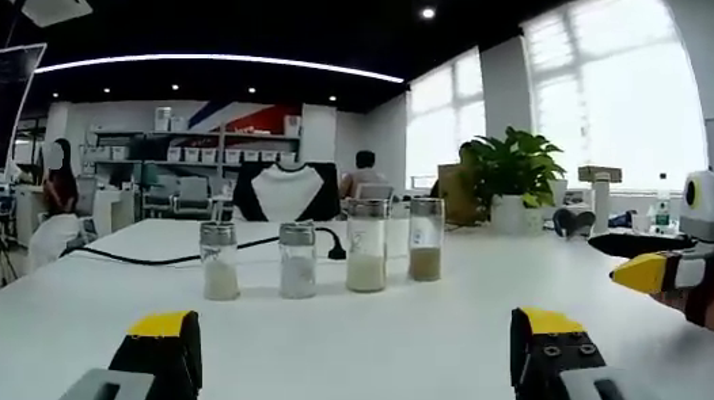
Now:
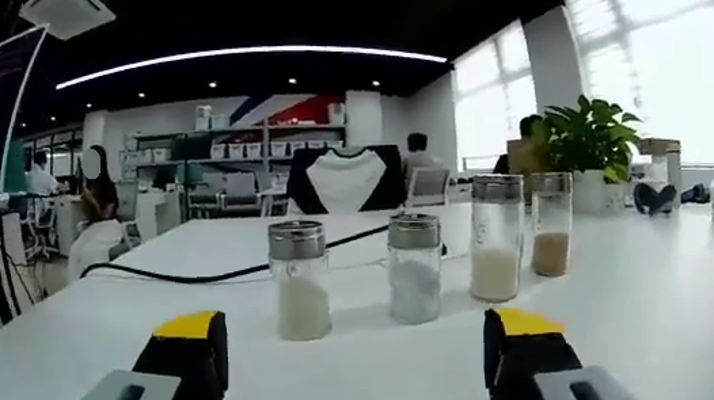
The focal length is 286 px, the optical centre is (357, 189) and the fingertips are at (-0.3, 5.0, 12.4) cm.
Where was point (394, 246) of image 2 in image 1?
[283, 244]
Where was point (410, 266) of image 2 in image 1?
[295, 259]
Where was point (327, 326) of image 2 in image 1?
[237, 293]
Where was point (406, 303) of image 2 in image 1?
[289, 283]
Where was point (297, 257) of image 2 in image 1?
[218, 245]
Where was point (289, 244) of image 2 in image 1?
[214, 237]
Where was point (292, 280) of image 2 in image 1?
[216, 262]
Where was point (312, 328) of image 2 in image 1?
[226, 293]
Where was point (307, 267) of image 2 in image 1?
[225, 252]
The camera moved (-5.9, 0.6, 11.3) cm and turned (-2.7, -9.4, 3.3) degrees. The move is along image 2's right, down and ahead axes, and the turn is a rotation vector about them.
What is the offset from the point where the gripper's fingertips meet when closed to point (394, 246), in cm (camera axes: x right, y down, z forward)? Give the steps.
Same point in image 1: (283, 244)
Lens distortion: too large to triangulate
Depth ≈ 22.5 cm
Right of the camera = (x − centre x) × depth / focal length = (394 − 357) × 22.5 / 286 = 2.9 cm
Down from the camera = (y − centre y) × depth / focal length = (246 − 189) × 22.5 / 286 = 4.5 cm
From the fingertips = (right, down, depth) − fingertips = (2.9, 4.5, 22.5) − (-0.3, 5.0, 12.4) = (3.2, -0.5, 10.1) cm
Between the fingers? no
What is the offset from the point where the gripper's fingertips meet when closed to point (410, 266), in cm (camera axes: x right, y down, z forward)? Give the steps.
Same point in image 1: (295, 259)
Lens distortion: too large to triangulate
Depth ≈ 21.8 cm
Right of the camera ≈ 4.2 cm
Down from the camera ≈ 6.1 cm
From the fingertips = (right, down, depth) − fingertips = (4.2, 6.1, 21.8) − (-0.3, 5.0, 12.4) = (4.5, 1.1, 9.4) cm
Between the fingers? no
